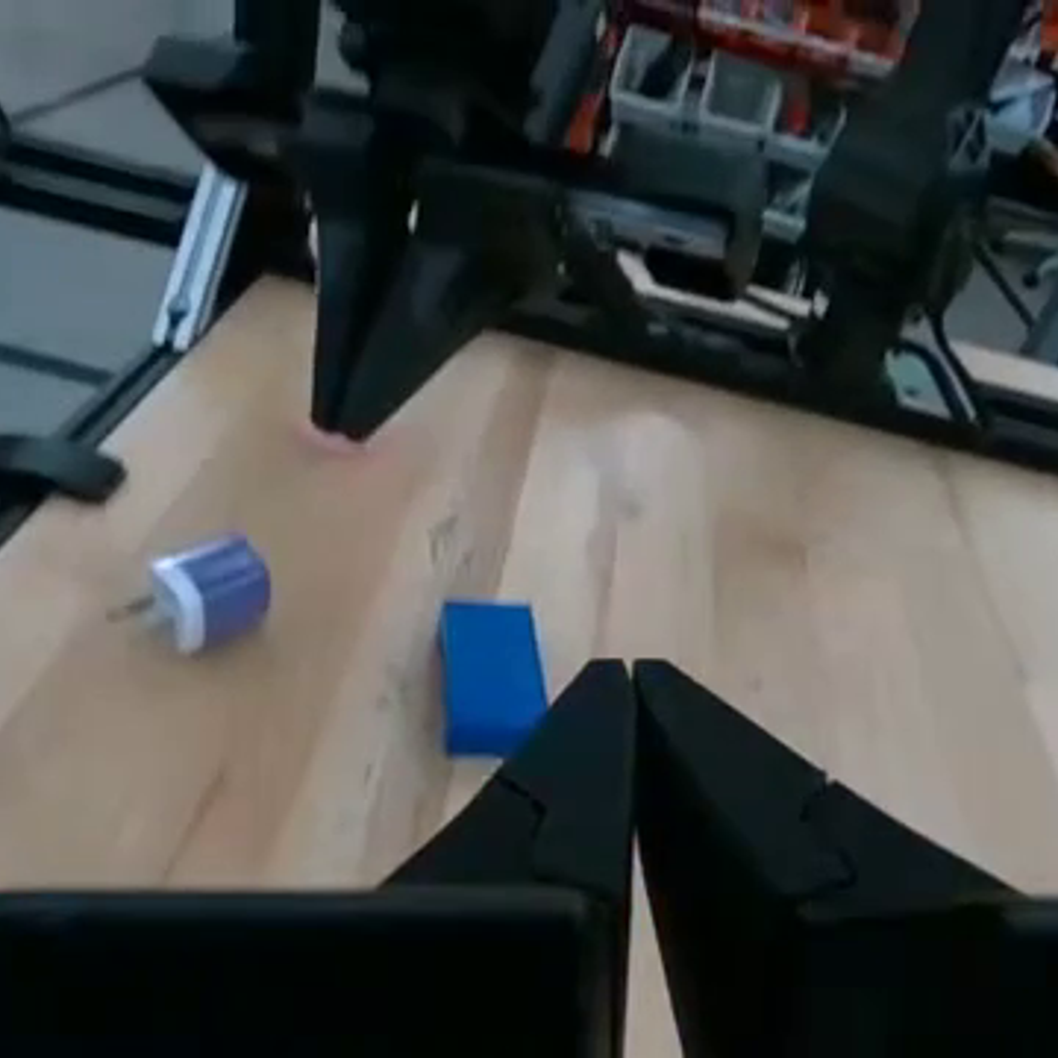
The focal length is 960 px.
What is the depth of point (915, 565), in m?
0.47
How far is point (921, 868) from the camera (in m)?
0.06
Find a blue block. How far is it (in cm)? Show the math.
Position in the image: (486, 630)
Edge pixels: (446, 680), (543, 674)
Size in pixels = √((543 - 446)² + (680 - 674)²) = 97 px
Physical size ≈ 3.4 cm
Depth = focal length · physical size / size in pixels = 960 · 3.4 / 97 = 33.6 cm
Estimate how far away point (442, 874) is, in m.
0.06
